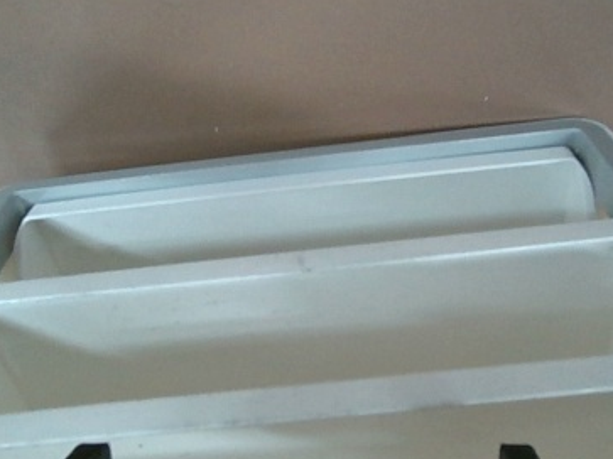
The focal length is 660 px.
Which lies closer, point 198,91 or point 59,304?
point 59,304

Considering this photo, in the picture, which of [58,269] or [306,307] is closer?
[306,307]

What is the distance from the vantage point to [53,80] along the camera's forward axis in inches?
11.87

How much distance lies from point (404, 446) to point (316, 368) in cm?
7.7

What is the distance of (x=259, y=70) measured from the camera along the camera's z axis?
291mm

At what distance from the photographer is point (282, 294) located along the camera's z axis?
0.241 metres

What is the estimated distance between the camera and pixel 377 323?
0.243 meters

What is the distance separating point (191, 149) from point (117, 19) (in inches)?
2.60

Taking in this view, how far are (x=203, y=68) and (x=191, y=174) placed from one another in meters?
0.048

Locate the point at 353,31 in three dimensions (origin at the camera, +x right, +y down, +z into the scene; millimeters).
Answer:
(20, -84, 278)

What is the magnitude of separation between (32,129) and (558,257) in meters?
0.242

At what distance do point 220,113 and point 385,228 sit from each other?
0.093 metres

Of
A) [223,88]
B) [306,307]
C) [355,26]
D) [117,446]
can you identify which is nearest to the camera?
[117,446]

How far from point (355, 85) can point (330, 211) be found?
5.8cm

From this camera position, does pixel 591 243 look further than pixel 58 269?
No

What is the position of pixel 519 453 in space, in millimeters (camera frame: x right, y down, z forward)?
(47, 49, 141)

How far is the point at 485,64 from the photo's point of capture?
11.08 inches

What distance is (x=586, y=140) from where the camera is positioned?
0.276m

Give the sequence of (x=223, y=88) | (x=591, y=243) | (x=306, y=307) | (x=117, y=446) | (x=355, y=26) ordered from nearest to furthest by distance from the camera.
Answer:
(x=117, y=446) → (x=591, y=243) → (x=306, y=307) → (x=355, y=26) → (x=223, y=88)

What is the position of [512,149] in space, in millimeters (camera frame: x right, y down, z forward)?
(93, -36, 290)

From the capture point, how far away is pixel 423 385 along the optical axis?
0.593 feet

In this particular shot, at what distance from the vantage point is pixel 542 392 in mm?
172

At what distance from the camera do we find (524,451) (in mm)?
142
